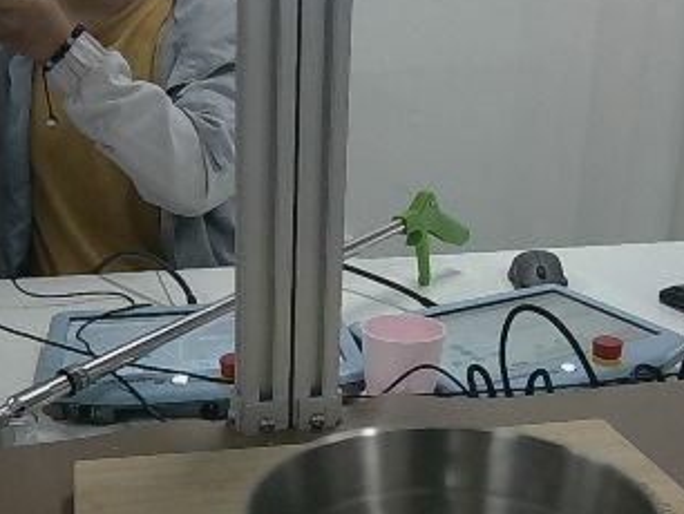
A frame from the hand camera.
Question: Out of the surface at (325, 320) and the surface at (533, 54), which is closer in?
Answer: The surface at (325, 320)

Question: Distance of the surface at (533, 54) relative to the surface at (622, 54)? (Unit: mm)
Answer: 230mm

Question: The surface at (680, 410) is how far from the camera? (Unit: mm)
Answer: 716mm

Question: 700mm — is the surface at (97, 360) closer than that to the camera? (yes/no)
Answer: No

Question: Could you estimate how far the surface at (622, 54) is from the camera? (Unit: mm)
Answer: 2726mm

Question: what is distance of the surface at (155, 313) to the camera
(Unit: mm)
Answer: 1099mm

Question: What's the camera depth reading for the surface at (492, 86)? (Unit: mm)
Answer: 2772mm

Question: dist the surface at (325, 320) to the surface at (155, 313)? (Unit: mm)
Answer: 502mm

